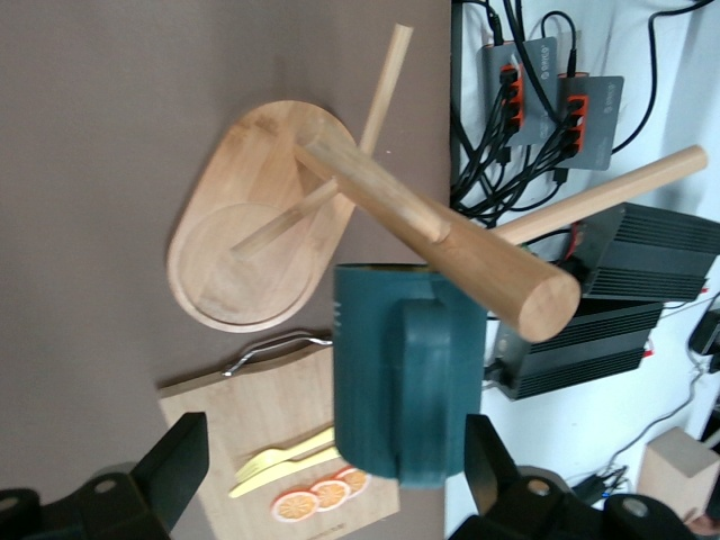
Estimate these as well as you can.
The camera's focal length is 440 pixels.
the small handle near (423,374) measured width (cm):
2
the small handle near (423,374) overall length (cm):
8
